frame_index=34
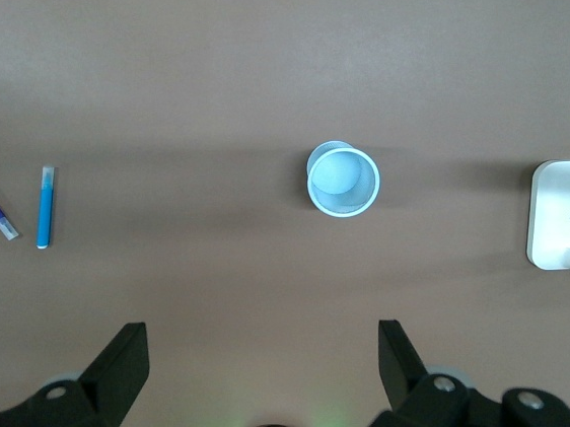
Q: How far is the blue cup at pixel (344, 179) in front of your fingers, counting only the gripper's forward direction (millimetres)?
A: Estimated 426 mm.
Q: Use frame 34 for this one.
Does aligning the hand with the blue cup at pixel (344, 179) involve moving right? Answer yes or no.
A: yes
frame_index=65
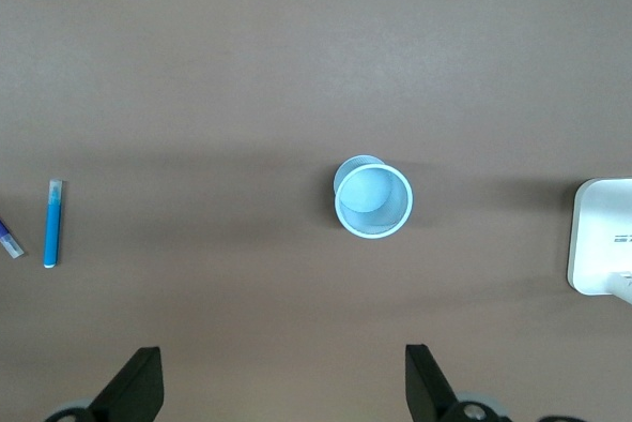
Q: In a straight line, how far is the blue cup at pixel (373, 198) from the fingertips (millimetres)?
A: roughly 429 mm
